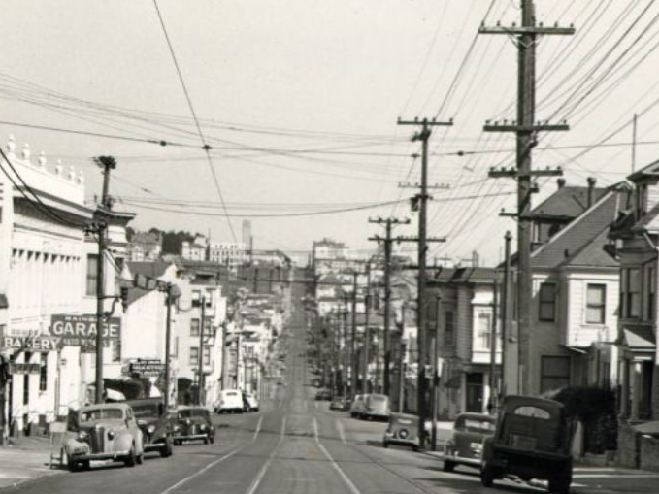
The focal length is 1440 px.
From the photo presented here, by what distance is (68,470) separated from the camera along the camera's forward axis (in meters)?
39.8

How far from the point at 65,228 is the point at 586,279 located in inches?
927

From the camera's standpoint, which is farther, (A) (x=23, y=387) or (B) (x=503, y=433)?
(A) (x=23, y=387)

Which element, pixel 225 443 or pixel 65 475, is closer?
pixel 65 475

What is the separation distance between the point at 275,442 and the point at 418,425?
20.2 ft

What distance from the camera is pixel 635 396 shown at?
173ft

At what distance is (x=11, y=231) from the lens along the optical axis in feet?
174

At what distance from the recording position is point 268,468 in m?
39.4

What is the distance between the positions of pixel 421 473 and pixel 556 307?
2742cm

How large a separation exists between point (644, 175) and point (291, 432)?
2655cm

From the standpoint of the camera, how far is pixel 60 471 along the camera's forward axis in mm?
39471

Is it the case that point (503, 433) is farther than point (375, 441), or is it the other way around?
point (375, 441)

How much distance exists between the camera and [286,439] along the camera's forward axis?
210 feet

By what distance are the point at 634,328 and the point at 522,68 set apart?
16.3 meters

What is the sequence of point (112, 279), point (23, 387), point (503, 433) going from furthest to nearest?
1. point (112, 279)
2. point (23, 387)
3. point (503, 433)

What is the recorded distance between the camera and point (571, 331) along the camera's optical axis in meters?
65.4

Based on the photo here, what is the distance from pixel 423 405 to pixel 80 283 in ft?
57.3

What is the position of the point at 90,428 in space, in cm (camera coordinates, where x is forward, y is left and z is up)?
(4036, 672, -511)

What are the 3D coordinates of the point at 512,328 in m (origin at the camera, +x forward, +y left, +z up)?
(66.05, -8.41, -3.74)

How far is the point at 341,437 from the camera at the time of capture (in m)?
70.3

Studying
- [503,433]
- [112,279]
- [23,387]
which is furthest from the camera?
[112,279]

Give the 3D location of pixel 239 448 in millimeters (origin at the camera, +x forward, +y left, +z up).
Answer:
(54434, 3427, -7661)

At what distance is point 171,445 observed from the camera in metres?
48.5
